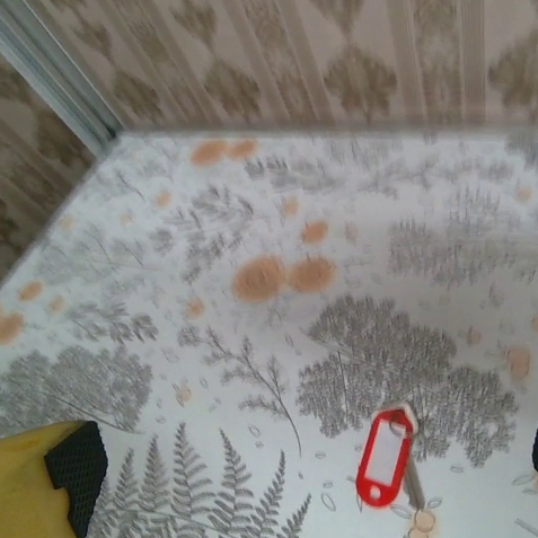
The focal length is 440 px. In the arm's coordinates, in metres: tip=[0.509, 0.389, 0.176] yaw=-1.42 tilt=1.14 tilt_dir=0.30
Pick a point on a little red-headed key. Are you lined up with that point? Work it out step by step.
Little red-headed key: at (384, 457)
Going straight down, the gripper lands at: (419, 535)
Error right in the picture: about -0.012 m
Error up in the picture: about 0.036 m
Picture right, in the arm's axes = (cos(yaw), sin(yaw)) = (cos(-1.42), sin(-1.42)) = (0.150, -0.989)
Picture up, in the arm's axes = (-sin(yaw), cos(yaw)) = (0.989, 0.150)
Move = error right * picture right + error up * picture up = -0.012 * (0.150, -0.989) + 0.036 * (0.989, 0.150) = (0.034, 0.017) m
Target = tip + move = (0.509, 0.389) + (0.034, 0.017) = (0.543, 0.406) m
Length of the move = sqrt(0.034^2 + 0.017^2) = 0.038 m
Lined up (within 0.02 m)? 0.038 >= 0.02, so no
